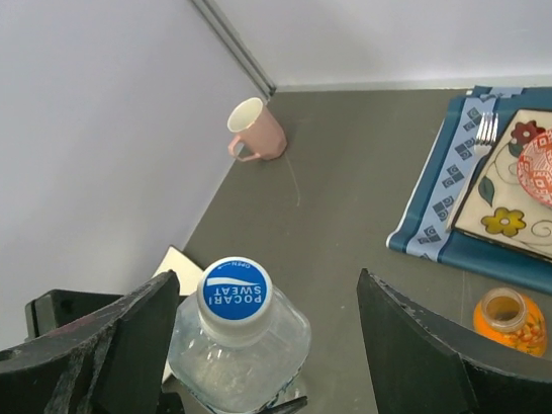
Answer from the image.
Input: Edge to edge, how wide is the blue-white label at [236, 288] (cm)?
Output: 2.4 cm
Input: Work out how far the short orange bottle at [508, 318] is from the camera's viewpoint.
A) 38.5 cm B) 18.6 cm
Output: A
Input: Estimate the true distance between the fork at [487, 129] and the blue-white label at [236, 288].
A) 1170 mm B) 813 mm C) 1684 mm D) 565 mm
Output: D
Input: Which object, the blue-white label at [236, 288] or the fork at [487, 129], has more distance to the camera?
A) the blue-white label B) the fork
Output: B
